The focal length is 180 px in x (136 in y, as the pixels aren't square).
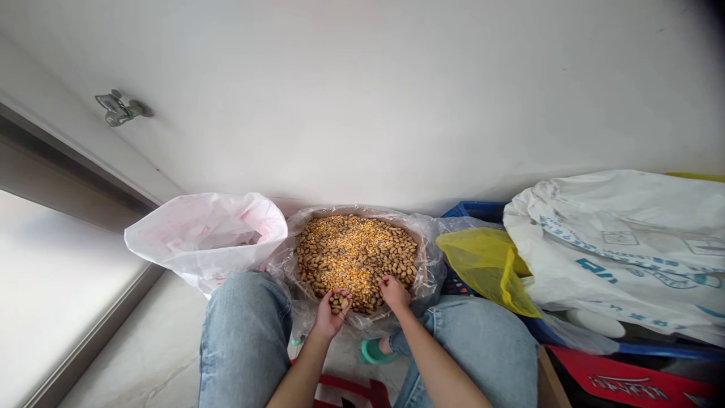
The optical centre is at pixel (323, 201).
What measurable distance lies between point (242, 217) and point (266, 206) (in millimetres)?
171

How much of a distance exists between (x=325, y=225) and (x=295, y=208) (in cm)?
20.7

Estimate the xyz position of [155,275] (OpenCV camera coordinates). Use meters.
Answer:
(-0.697, 0.406, 0.740)

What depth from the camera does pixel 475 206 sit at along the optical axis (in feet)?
2.000

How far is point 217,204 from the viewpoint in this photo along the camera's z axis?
61.4cm

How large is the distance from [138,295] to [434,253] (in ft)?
3.613

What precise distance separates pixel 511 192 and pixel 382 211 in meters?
0.399

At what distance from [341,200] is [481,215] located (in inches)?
20.18

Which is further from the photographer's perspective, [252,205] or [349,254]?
[252,205]

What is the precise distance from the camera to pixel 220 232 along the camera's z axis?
2.722 feet

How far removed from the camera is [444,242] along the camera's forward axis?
1.725ft

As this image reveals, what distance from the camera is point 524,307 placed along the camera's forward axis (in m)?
0.363

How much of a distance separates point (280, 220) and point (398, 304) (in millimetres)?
426

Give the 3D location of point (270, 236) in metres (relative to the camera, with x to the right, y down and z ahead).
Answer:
(-0.172, 0.146, 0.582)

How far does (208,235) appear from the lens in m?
0.798

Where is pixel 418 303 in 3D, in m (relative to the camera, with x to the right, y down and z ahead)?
(0.255, 0.362, 0.481)

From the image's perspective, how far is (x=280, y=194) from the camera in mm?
701

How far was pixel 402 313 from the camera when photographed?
393 millimetres

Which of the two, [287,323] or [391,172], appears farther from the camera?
[391,172]

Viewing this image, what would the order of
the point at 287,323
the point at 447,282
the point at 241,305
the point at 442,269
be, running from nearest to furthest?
the point at 241,305 < the point at 287,323 < the point at 442,269 < the point at 447,282

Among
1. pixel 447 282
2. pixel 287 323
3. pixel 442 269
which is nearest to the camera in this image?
pixel 287 323

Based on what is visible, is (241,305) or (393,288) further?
(393,288)

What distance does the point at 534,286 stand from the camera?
0.383m
